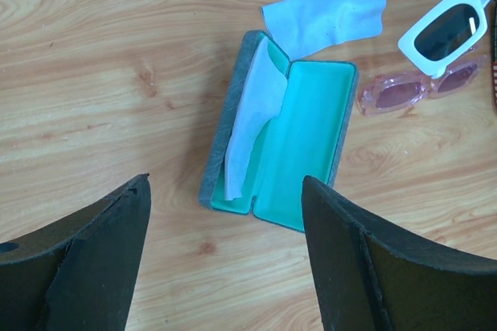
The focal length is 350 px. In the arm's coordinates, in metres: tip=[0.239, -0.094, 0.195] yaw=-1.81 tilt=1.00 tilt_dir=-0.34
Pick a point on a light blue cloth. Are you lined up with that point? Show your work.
Light blue cloth: pixel (329, 17)
Going straight down, the gripper lands at: (192, 179)
Gap right in the picture ≈ 0.136 m
Gap up in the picture ≈ 0.168 m
Picture right, in the arm's axes = (cos(yaw), sin(yaw)) = (cos(-1.81), sin(-1.81)) = (-0.237, -0.972)
Picture up, in the arm's axes = (-sin(yaw), cos(yaw)) = (0.972, -0.237)
Move = gap right × picture right + gap up × picture up = 0.136 × (-0.237, -0.972) + 0.168 × (0.972, -0.237) = (0.131, -0.172) m
New position = tip + move = (0.239, -0.094) + (0.131, -0.172) = (0.370, -0.266) m
Distance to move = √(0.131² + (-0.172)²) = 0.216 m
Lined up (within 0.02 m)? 0.216 ≥ 0.02, so no
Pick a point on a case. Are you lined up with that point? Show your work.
Case: pixel (298, 142)
Going straight down, the gripper lands at: (192, 179)
Gap right in the picture ≈ 0.097 m
Gap up in the picture ≈ 0.036 m
Picture right, in the arm's axes = (cos(yaw), sin(yaw)) = (cos(-1.81), sin(-1.81)) = (-0.237, -0.972)
Picture up, in the arm's axes = (-sin(yaw), cos(yaw)) = (0.972, -0.237)
Move = gap right × picture right + gap up × picture up = 0.097 × (-0.237, -0.972) + 0.036 × (0.972, -0.237) = (0.012, -0.103) m
New position = tip + move = (0.239, -0.094) + (0.012, -0.103) = (0.251, -0.197) m
Distance to move = √(0.012² + (-0.103)²) = 0.104 m
Lined up (within 0.02 m)? 0.104 ≥ 0.02, so no
